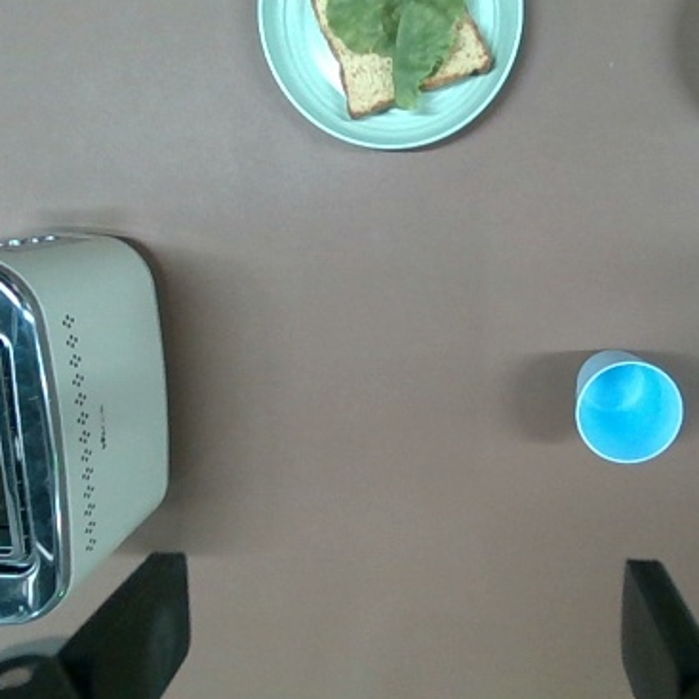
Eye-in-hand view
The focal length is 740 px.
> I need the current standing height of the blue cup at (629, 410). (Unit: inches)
Its top is 3.2 inches up.
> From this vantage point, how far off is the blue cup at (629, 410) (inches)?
That's 23.4 inches.
